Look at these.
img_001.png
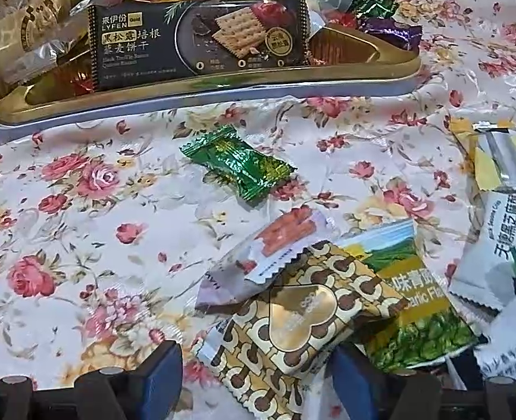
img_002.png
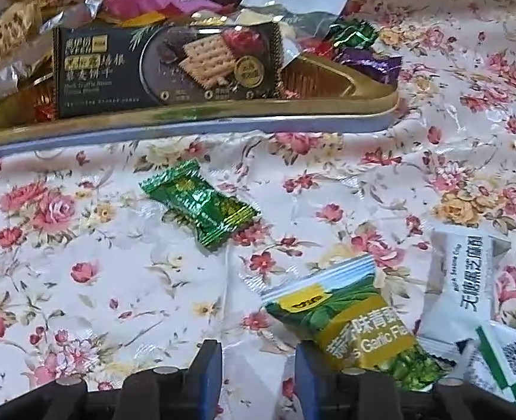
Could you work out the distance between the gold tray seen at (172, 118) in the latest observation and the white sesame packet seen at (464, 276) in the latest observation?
Around 6.8 in, point to point.
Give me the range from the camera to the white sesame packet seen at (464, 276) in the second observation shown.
I'd estimate 7.0 in.
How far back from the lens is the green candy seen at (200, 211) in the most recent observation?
8.5 in or so.
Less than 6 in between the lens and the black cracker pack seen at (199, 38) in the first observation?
nope
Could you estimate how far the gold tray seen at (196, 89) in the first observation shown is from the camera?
I'd estimate 10.1 in.
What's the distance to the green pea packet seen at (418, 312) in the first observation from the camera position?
I'd say 5.8 in.
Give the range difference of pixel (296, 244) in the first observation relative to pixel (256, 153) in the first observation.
Approximately -2.6 in.
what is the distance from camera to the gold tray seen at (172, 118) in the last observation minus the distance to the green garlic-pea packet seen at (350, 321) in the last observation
About 3.5 in further away.
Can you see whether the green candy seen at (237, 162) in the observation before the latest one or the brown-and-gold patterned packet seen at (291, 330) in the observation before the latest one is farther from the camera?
I'd go with the green candy.
